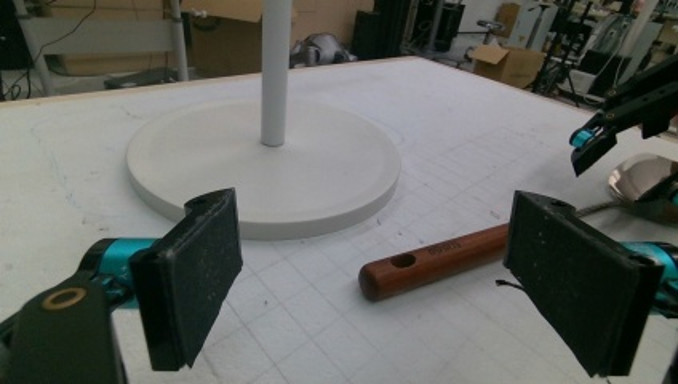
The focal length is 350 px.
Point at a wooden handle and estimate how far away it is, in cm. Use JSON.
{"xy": [410, 269], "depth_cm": 17.8}
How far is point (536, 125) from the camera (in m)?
0.439
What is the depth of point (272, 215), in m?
0.209
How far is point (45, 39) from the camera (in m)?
1.469
